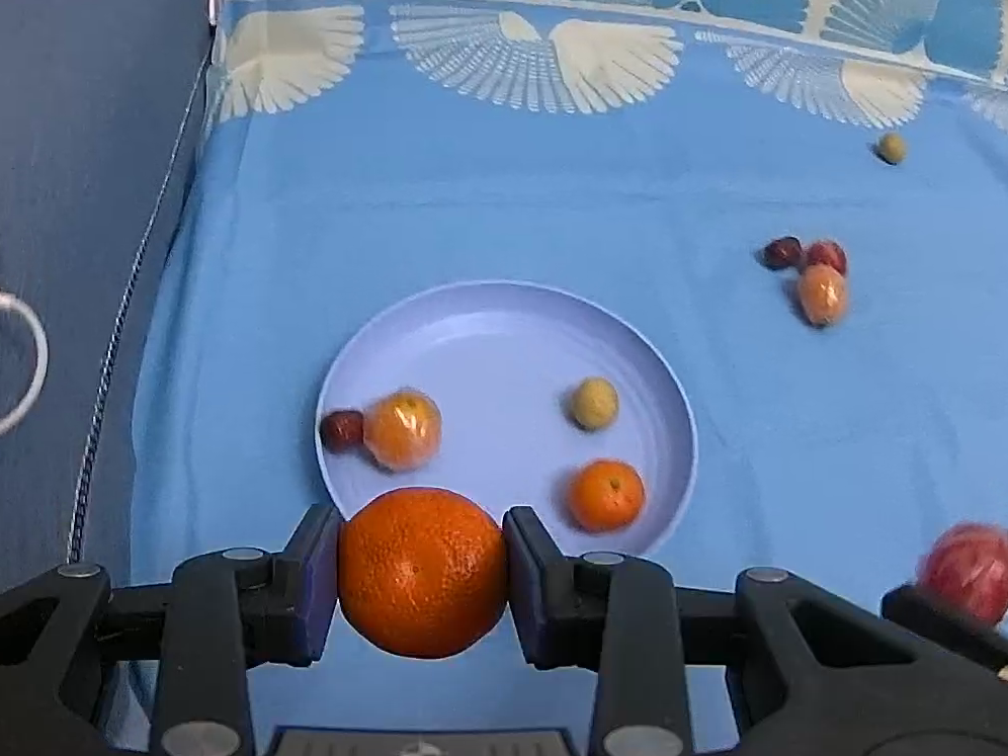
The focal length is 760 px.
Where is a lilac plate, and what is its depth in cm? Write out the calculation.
Location: (501, 351)
Endpoints: (324, 382), (695, 442)
Size in the image = sqrt((695 - 324)^2 + (442 - 382)^2) = 376 px
Real size: about 20.2 cm
Depth = focal length * real size / size in the image = 760 * 20.2 / 376 = 40.8 cm
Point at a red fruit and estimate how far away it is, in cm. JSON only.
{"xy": [974, 566], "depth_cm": 14.6}
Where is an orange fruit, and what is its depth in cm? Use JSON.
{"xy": [423, 557], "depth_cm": 12.6}
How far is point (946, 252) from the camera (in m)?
0.507
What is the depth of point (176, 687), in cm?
6.8
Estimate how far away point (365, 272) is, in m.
0.484
